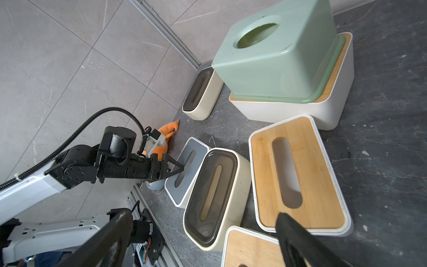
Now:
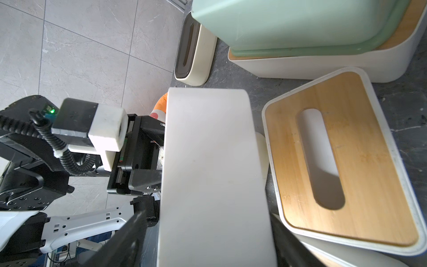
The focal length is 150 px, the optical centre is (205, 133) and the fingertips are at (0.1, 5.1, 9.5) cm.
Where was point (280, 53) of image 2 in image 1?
[263, 99]
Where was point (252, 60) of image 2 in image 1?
[245, 102]
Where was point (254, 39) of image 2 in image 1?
[248, 87]
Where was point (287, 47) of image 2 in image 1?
[267, 96]
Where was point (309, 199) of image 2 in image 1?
[278, 201]
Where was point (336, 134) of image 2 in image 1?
[297, 154]
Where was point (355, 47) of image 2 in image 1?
[303, 99]
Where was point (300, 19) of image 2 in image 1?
[274, 79]
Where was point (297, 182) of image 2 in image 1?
[271, 189]
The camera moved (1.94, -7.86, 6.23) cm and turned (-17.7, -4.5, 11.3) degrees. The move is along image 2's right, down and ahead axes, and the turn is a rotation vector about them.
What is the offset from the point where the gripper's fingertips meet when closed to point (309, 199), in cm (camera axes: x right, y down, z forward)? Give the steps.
Match in image 1: (278, 201)
Lens distortion: small
Without the rotation = (278, 201) rotated by (17.7, 4.5, -11.3) degrees = (294, 137)
Disparity in y = 137 - 199 = -62 px
Pixels from centre = 137 - 133 = 4 px
Depth = (focal length * move down - pixels from centre * move ahead) / disparity = (150 * (-7.86) - 4 * 6.23) / (-62) = (-1179 - 24.92) / (-62) = -1203.92 / (-62) = 19.4 cm
Right of the camera ~ 13.4 cm
Down from the camera ~ 7.9 cm
From the fingertips = (right, down, depth) - fingertips = (13.4, 7.9, 19.4) - (0.1, 5.1, 9.5) = (13.3, 2.8, 9.9) cm
Would closing now pinch that exact spot? no
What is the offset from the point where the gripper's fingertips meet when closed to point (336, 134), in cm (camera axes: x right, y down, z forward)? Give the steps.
Match in image 1: (297, 154)
Lens distortion: small
Without the rotation = (297, 154) rotated by (17.7, 4.5, -11.3) degrees = (314, 86)
Disparity in y = 86 - 134 = -48 px
Pixels from centre = 86 - 133 = -47 px
Depth = (focal length * move down - pixels from centre * move ahead) / disparity = (150 * (-7.86) - (-47) * 6.23) / (-48) = (-1179 - (-292.81)) / (-48) = -886.19 / (-48) = 18.5 cm
Right of the camera = (x - centre x) * depth / focal length = (336 - 205) * 18.5 / 150 = 16.2 cm
Down from the camera = (y - centre y) * depth / focal length = (134 - 133) * 18.5 / 150 = 0.1 cm
From the fingertips = (right, down, depth) - fingertips = (16.2, 0.1, 18.5) - (0.1, 5.1, 9.5) = (16.1, -5.0, 9.0) cm
Would closing now pinch that exact spot? no
